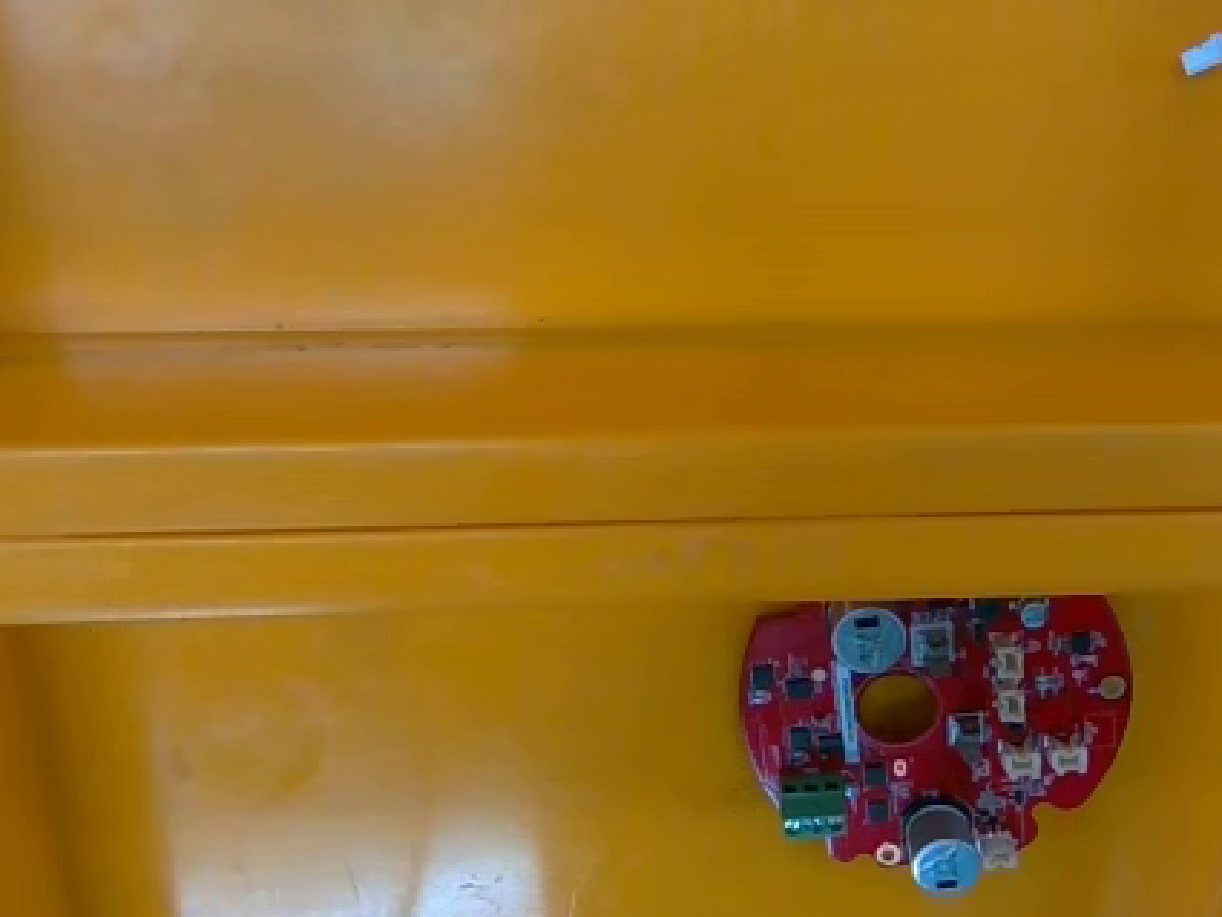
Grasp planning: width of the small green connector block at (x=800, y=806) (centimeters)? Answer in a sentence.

Width-wise, the small green connector block at (x=800, y=806) comes in at 1.5 cm.

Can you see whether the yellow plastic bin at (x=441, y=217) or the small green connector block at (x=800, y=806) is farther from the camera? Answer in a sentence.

Between the yellow plastic bin at (x=441, y=217) and the small green connector block at (x=800, y=806), the more distant from the lens is the small green connector block.

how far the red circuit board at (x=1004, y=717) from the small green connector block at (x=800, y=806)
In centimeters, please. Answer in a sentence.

A string stretched from the red circuit board at (x=1004, y=717) to the small green connector block at (x=800, y=806) would measure 5.2 cm.

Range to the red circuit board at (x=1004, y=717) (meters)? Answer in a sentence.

Measured from the camera, the red circuit board at (x=1004, y=717) is 0.262 m away.

